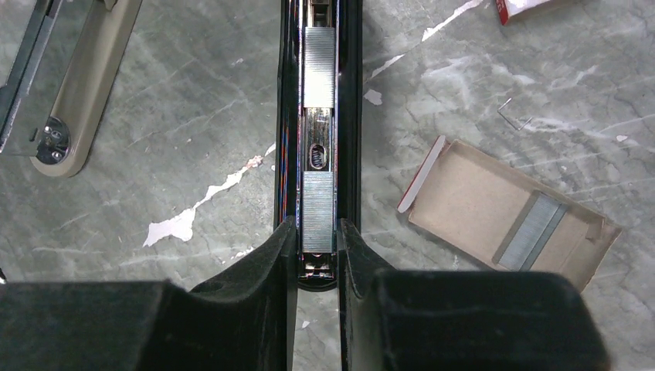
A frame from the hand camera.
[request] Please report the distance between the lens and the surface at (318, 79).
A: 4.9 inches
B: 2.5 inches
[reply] A
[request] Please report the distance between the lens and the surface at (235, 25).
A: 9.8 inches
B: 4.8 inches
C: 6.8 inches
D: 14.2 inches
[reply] C
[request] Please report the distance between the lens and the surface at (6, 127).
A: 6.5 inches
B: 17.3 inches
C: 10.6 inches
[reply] A
